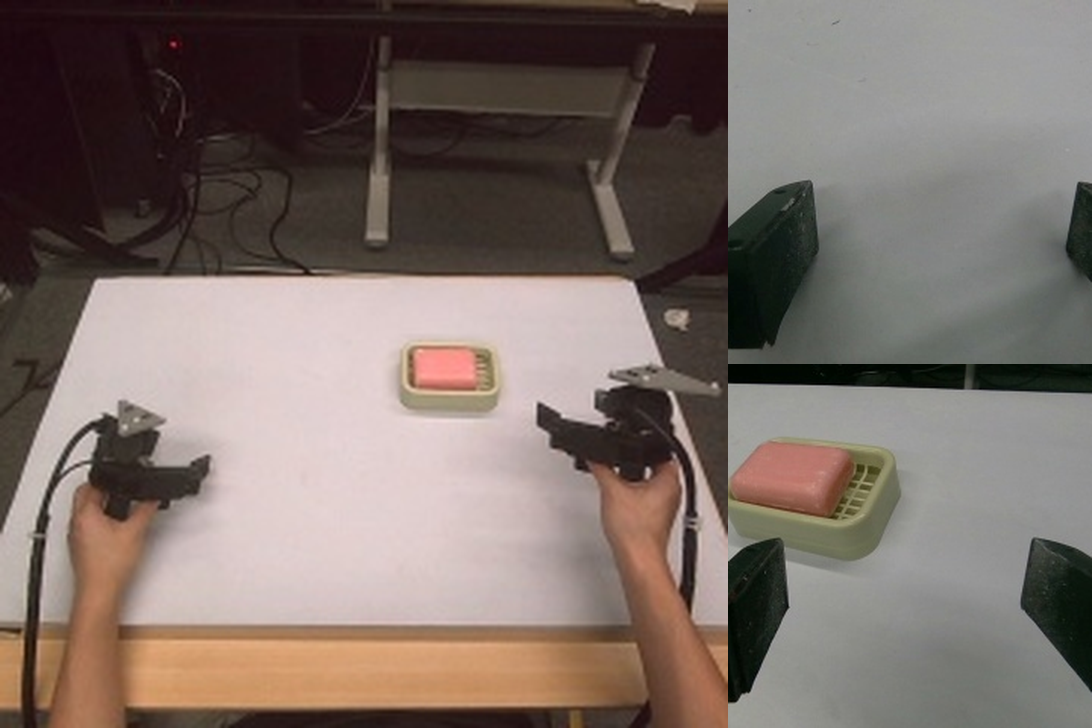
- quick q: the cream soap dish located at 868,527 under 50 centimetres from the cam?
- yes
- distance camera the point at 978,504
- 25.0 centimetres
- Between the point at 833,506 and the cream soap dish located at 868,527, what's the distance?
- 3.0 centimetres
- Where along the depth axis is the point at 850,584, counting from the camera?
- 21.3 centimetres
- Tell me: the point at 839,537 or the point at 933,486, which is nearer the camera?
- the point at 839,537
